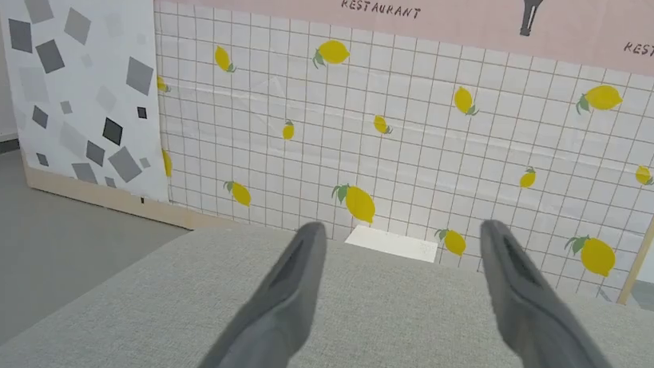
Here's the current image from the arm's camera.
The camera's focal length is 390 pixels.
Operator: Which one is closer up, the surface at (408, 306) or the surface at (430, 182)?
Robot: the surface at (408, 306)
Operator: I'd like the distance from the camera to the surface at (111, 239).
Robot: approximately 121.0 centimeters
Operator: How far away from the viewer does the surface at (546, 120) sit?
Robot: approximately 80.7 centimeters
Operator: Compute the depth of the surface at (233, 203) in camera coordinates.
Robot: approximately 117.8 centimeters
